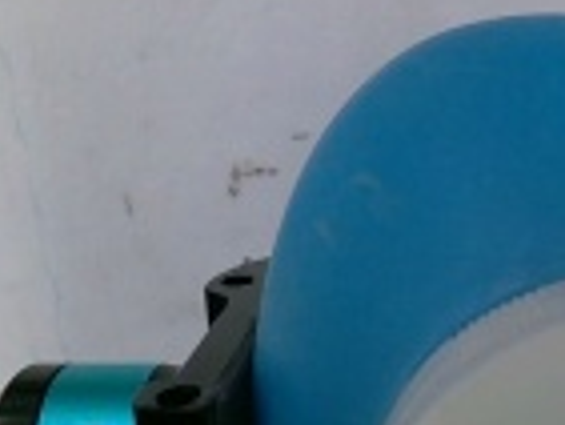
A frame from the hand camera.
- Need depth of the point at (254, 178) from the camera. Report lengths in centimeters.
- about 25.1 centimeters
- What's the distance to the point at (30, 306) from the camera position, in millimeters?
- about 262 millimeters
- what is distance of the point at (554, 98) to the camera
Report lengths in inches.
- about 3.3 inches
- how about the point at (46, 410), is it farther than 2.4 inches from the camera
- yes
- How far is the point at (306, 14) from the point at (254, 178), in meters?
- about 0.047 meters
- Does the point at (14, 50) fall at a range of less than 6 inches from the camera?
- no
